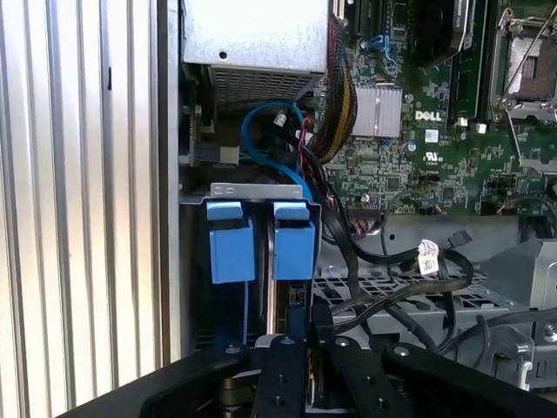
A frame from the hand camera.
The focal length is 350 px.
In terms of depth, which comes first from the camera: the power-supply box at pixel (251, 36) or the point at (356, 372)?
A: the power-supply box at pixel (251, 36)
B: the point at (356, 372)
B

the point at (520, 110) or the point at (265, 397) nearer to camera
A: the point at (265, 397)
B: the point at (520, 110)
A

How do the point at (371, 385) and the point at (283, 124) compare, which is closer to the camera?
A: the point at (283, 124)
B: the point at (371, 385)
B

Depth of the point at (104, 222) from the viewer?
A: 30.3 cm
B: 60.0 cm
A

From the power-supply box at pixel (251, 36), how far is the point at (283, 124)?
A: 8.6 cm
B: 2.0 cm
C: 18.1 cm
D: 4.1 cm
A

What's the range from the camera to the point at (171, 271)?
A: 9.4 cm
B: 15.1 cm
B

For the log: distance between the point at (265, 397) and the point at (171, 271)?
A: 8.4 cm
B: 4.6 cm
A

